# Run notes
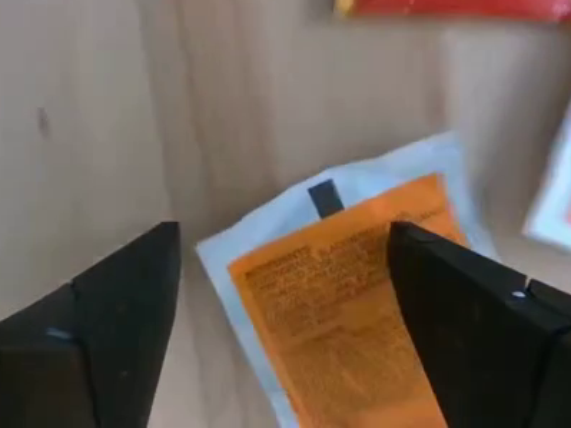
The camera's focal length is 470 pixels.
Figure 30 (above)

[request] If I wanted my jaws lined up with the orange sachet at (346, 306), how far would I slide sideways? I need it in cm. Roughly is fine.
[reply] 1 centimetre right
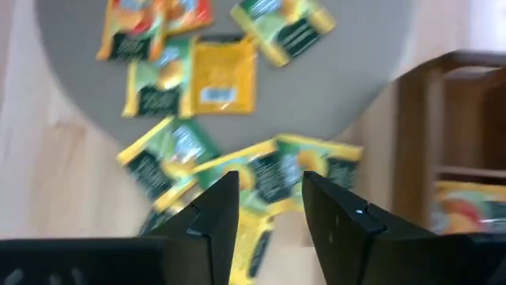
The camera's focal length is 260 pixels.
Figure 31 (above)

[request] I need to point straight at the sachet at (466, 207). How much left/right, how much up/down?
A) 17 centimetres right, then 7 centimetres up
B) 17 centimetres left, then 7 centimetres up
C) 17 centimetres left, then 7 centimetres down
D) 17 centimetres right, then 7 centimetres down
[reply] D)
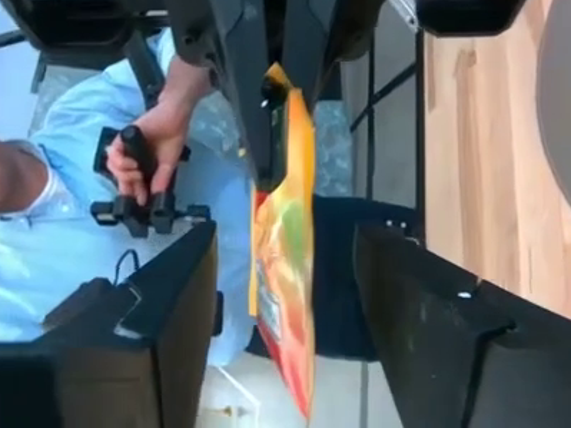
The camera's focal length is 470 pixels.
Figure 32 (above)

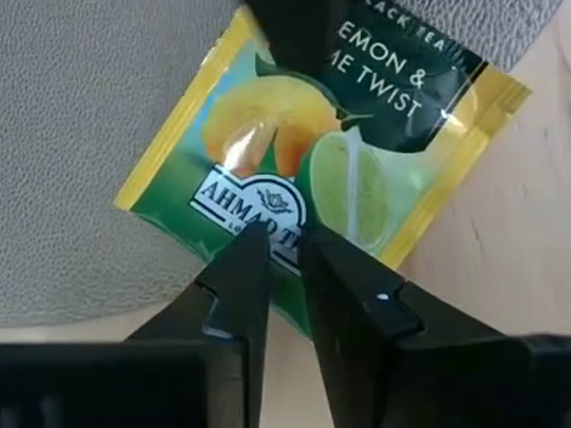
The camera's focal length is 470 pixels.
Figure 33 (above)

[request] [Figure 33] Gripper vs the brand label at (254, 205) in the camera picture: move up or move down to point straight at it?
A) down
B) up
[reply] B)
